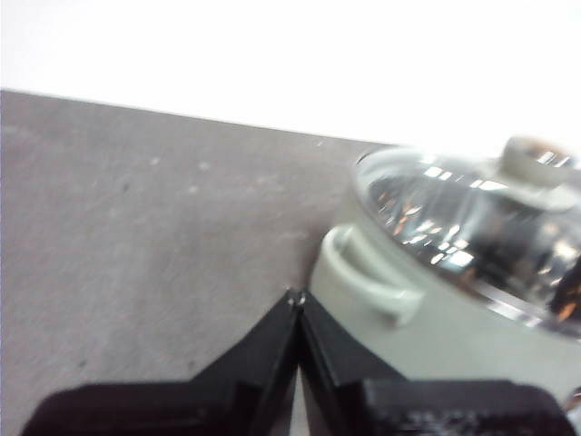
> How much approach distance remains between the fingertips and the lid? Measure in centimeters. Answer in a sentence.
In the pointing direction, the distance still to close between the jaws and the lid is 25 cm.
> How far away along the pointing direction is the pot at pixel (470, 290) from the gripper fingertips? Measure in centimeters. Answer in a sentence.
Depth-wise, along the approach, the pot lies in front of the fingers by 7 cm.
> Is the target, the lid, left or right of where the fingers are? Answer in a sentence.
The side of the gripper that the lid is on is the right.
> Checking alignment with the pot: does the arm go left or right? Answer in a sentence.
With the gripper as reference, the pot sits to the right.
